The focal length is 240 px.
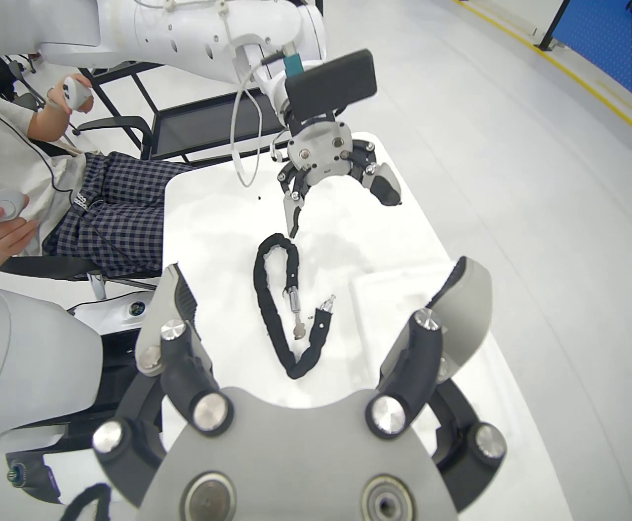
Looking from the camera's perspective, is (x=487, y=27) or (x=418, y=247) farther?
(x=487, y=27)

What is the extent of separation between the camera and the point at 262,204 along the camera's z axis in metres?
0.57

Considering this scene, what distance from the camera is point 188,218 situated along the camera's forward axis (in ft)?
1.87

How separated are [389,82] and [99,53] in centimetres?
195.6

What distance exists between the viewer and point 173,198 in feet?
1.96

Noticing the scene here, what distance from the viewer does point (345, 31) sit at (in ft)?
6.85

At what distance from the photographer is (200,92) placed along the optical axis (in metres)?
1.85

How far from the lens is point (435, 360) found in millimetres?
71

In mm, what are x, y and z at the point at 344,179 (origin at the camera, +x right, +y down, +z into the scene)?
(87, -178, 591)

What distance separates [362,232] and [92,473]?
936 mm

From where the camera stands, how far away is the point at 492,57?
6.024 feet

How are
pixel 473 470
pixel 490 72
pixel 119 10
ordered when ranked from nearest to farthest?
pixel 473 470 → pixel 119 10 → pixel 490 72

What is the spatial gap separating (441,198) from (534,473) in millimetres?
1169

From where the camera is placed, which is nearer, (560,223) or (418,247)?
(418,247)

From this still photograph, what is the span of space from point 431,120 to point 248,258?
63.60 inches

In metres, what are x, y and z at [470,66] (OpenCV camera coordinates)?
(1.314, -1.495, 1.775)

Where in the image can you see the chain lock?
[271,316]

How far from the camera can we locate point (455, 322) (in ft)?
0.27
